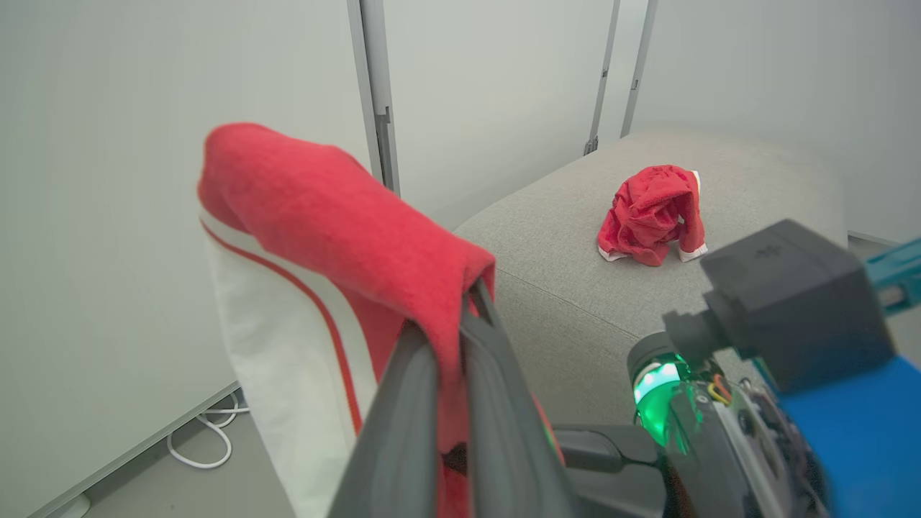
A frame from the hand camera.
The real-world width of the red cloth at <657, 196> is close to 12.3 centimeters.
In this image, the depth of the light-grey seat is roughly 44.9 centimeters.
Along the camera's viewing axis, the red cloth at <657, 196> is 42.6 centimeters out.
